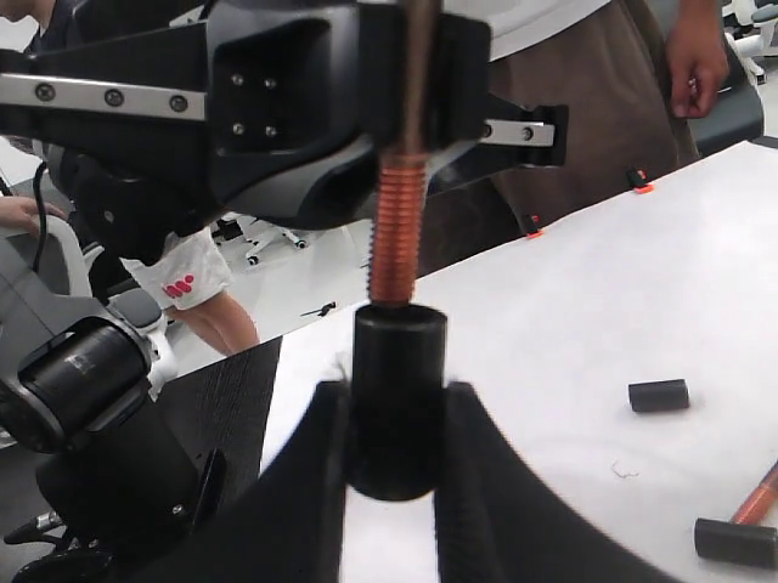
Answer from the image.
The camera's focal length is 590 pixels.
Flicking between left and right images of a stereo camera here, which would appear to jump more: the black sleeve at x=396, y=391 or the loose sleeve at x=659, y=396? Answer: the black sleeve
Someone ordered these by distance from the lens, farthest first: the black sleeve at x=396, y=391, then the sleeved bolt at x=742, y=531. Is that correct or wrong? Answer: wrong
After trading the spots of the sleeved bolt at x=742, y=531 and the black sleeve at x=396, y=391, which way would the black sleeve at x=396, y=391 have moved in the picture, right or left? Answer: right
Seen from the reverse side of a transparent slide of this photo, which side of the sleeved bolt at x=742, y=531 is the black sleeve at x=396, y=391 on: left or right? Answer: right
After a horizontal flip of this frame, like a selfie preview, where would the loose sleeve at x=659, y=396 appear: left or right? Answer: left
